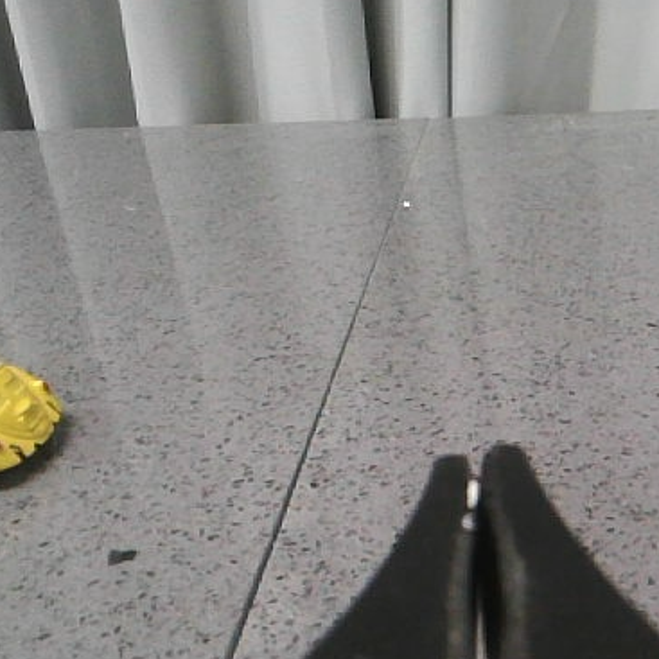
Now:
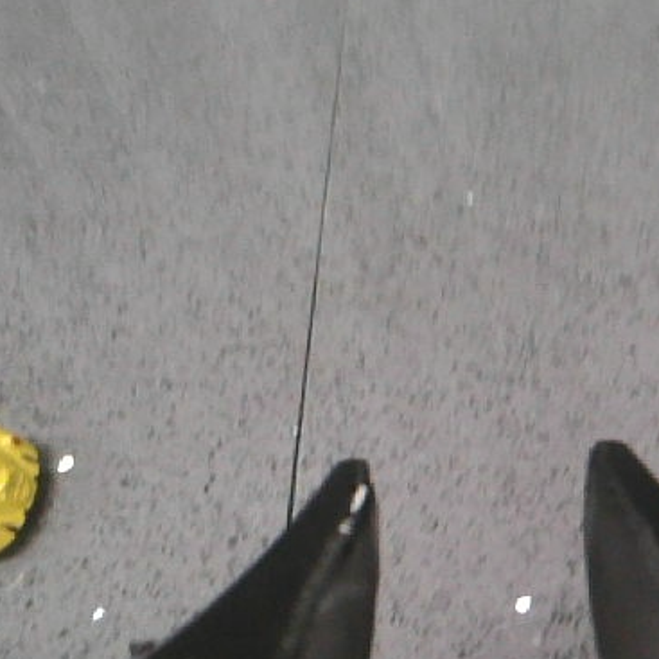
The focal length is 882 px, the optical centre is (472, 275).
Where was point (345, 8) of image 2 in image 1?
[407, 172]
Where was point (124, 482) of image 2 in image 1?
[139, 440]
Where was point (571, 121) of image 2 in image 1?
[604, 232]
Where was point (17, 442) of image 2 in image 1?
[46, 389]
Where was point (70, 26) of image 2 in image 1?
[168, 178]
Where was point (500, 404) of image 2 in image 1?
[523, 399]
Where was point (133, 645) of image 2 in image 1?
[113, 554]
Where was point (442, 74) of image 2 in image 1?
[488, 206]
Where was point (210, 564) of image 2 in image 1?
[211, 498]
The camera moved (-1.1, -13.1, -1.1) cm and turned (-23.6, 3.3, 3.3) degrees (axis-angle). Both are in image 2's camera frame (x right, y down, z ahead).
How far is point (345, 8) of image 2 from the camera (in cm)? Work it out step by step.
Match in image 1: (407, 172)
Lens distortion: small
Without the rotation = (407, 172) rotated by (23.6, -3.3, -3.3) degrees = (323, -235)
Disparity in y = -235 − 8 = -243 px
Pixels from centre = -235 − 275 = -510 px
Depth = (focal length × move down − pixels from centre × move ahead) ÷ disparity = (882 × (-13.1) − (-510) × (-1.1)) ÷ (-243) = (-11554.2 − 561) ÷ (-243) = -12115.2 ÷ (-243) = 49.9 cm
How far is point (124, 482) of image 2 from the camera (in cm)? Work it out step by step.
Match in image 1: (139, 440)
Lens distortion: small
Without the rotation = (139, 440) rotated by (23.6, -3.3, -3.3) degrees = (77, 92)
Disparity in y = 92 − 482 = -390 px
Pixels from centre = 92 − 275 = -183 px
Depth = (focal length × move down − pixels from centre × move ahead) ÷ disparity = (882 × (-13.1) − (-183) × (-1.1)) ÷ (-390) = (-11554.2 − 201.3) ÷ (-390) = -11755.5 ÷ (-390) = 30.1 cm
